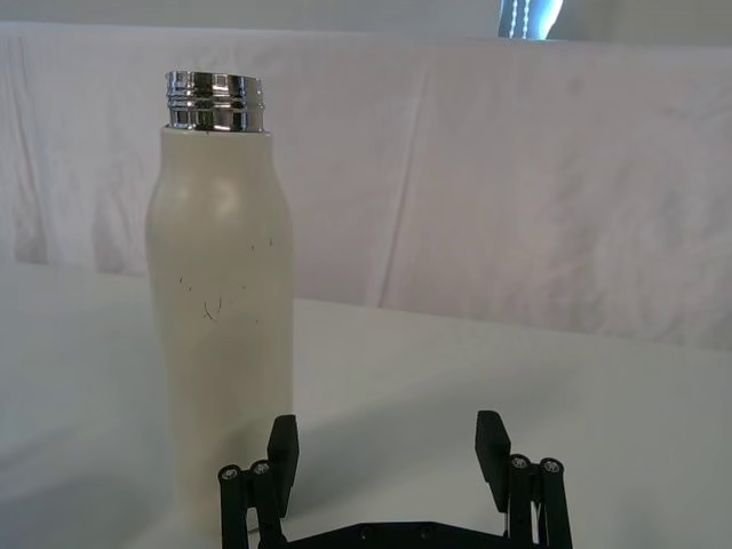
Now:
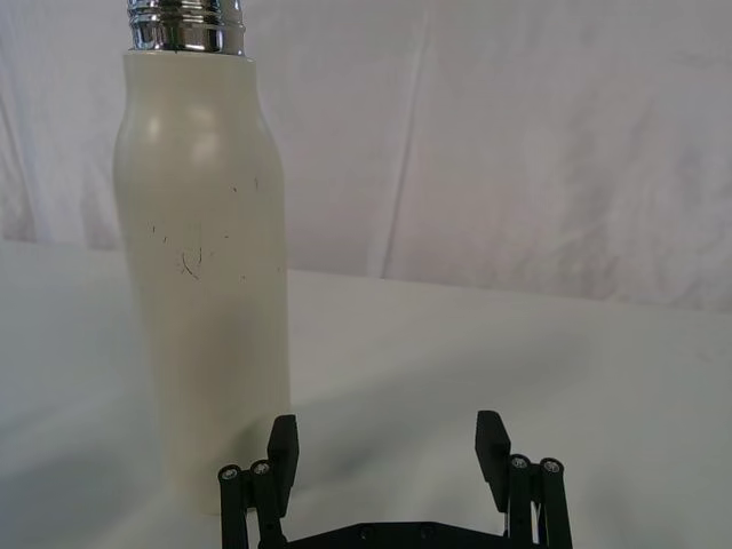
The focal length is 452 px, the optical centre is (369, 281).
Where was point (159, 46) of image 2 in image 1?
[192, 127]
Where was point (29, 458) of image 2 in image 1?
[47, 476]
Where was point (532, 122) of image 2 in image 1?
[523, 165]
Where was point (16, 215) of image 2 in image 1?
[29, 237]
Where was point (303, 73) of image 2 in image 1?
[309, 114]
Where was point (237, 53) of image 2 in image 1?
[258, 130]
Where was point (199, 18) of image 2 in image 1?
[227, 104]
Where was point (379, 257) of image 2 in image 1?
[376, 287]
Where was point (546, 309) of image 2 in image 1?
[534, 342]
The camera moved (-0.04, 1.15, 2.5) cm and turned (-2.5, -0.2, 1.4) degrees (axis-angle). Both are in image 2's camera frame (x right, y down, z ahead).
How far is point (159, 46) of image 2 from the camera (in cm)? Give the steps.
Match in image 1: (192, 127)
Lens distortion: small
Corrected for the turn = (192, 127) rotated by (2.5, 0.2, -1.4) degrees = (187, 109)
Shift in y = 109 − 46 = 63 px
Pixels from centre = 109 − 281 = -172 px
Depth = (focal length × move down − pixels from centre × move ahead) / shift = (452 × 1.15 − (-172) × 2.5) / 63 = (519.8 − (-430)) / 63 = 949.8 / 63 = 15.1 cm
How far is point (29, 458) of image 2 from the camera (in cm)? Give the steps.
Match in image 1: (47, 476)
Lens distortion: small
Corrected for the turn = (47, 476) rotated by (2.5, 0.2, -1.4) degrees = (60, 460)
Shift in x = 60 − 29 = 31 px
Pixels from centre = 60 − 369 = -309 px
Depth = (focal length × move right − pixels from centre × move ahead) / shift = (452 × (-0.04) − (-309) × 2.5) / 31 = (-18.08 − (-772.5)) / 31 = 754.42 / 31 = 24.3 cm
